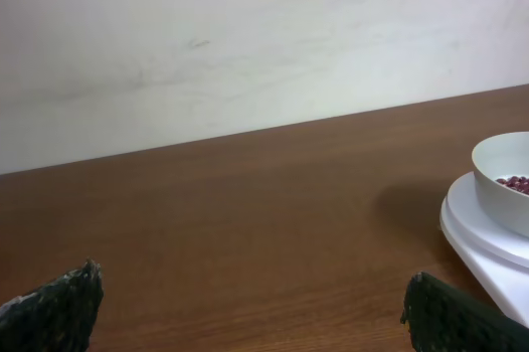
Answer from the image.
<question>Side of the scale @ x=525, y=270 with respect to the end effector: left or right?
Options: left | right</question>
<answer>right</answer>
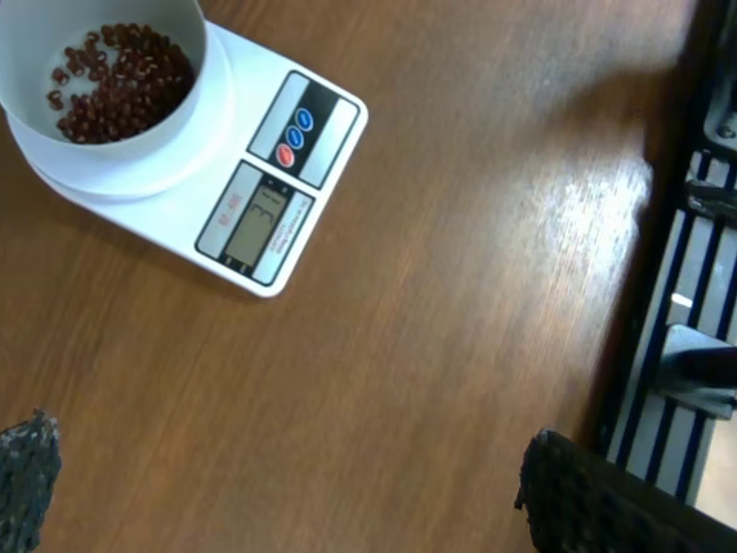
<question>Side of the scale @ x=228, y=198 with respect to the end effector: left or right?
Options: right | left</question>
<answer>left</answer>
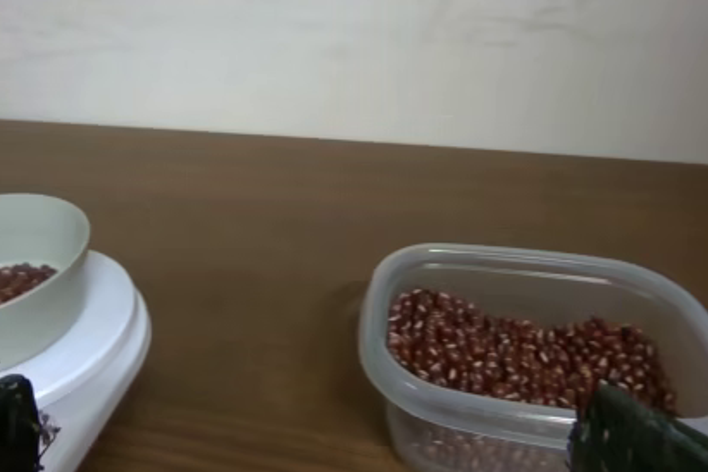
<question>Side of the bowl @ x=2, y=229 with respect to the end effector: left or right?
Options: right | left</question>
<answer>left</answer>
